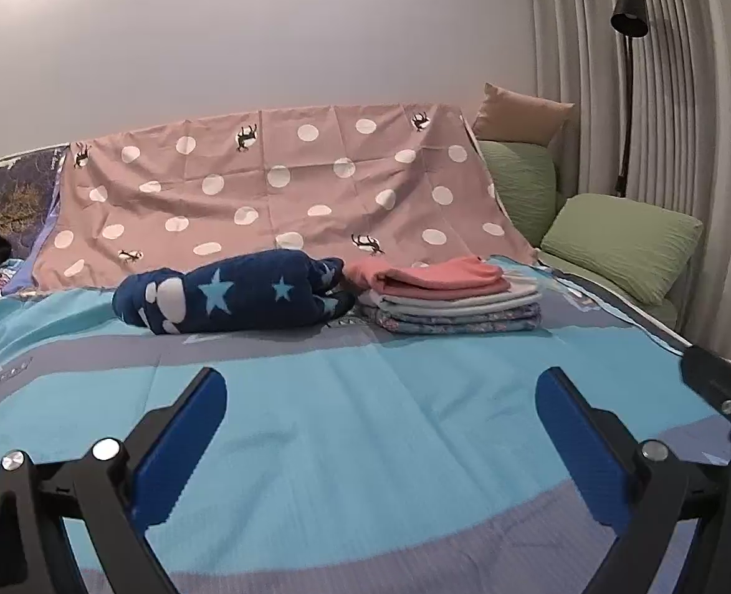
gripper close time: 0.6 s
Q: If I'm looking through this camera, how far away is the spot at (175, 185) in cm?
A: roughly 101.6 cm
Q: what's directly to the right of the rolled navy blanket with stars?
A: a stack of folded cloths
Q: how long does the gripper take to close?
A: 0.6 s
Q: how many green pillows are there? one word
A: two
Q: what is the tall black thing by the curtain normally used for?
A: lighting the room
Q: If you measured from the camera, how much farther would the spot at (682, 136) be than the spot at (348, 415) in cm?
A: roughly 49.6 cm
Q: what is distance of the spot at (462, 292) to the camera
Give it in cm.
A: roughly 46.4 cm
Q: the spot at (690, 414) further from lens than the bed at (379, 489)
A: yes
